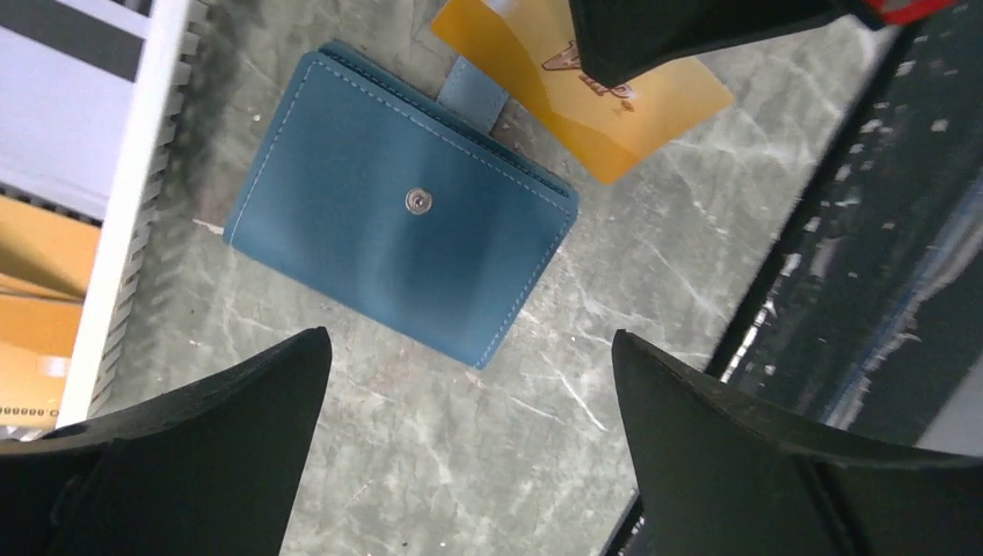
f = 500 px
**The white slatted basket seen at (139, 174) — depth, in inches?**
5.3 inches

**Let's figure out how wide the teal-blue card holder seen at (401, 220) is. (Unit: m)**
0.104 meters

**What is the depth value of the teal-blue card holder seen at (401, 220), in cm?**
17.3 centimeters

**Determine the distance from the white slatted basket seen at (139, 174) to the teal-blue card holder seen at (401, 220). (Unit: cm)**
7.6 centimeters

